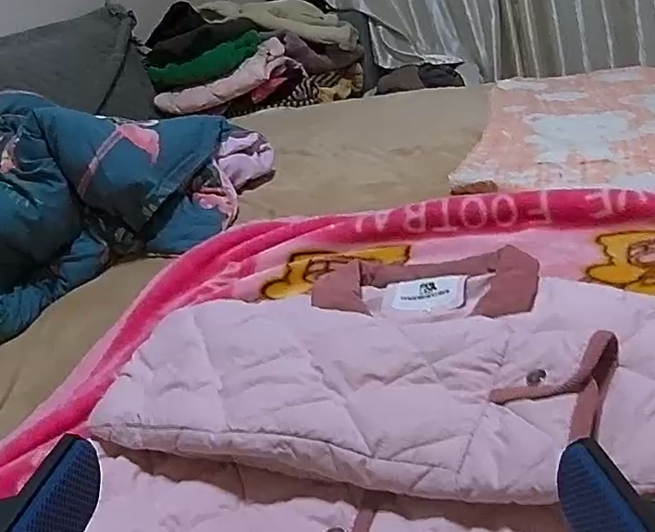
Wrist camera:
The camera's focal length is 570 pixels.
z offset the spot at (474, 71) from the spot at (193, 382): 202 centimetres.
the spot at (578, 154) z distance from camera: 89 centimetres.
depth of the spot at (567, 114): 114 centimetres.
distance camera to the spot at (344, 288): 59 centimetres.
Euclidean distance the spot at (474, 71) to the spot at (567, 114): 145 centimetres.
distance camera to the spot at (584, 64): 238 centimetres.
